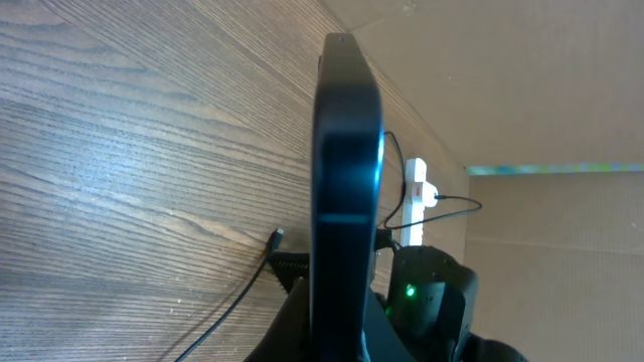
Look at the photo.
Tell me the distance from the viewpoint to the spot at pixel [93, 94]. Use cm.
27
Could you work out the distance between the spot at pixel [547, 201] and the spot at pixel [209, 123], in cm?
98
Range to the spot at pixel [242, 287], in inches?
15
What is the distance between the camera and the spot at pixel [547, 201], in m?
0.94
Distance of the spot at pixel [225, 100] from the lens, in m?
0.37
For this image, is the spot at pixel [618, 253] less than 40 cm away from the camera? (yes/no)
No
